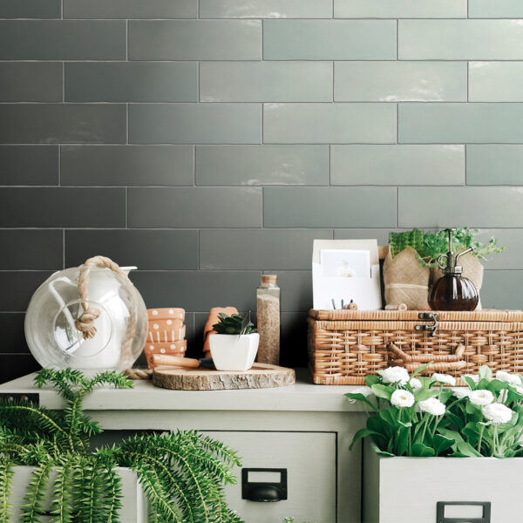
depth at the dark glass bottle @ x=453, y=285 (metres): 1.6
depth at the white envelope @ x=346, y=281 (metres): 1.7
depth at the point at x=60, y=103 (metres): 1.8
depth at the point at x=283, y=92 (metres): 1.8
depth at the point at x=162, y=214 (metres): 1.8
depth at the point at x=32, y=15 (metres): 1.8
